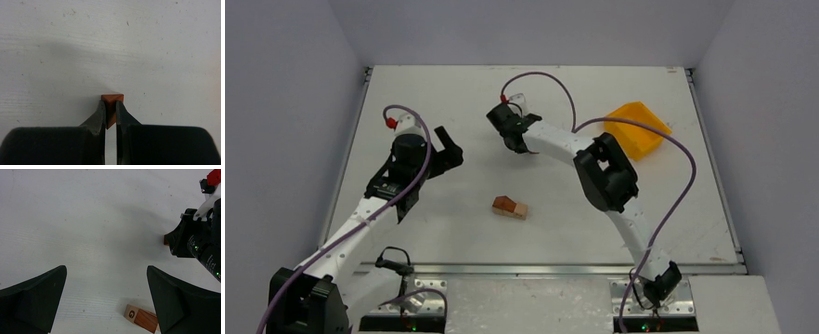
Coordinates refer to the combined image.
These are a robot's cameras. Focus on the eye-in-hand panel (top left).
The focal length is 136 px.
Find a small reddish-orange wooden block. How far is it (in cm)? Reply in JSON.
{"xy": [111, 103], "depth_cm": 14.4}
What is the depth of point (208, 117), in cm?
22.2
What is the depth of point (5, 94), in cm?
12.8
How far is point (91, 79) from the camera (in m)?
0.151
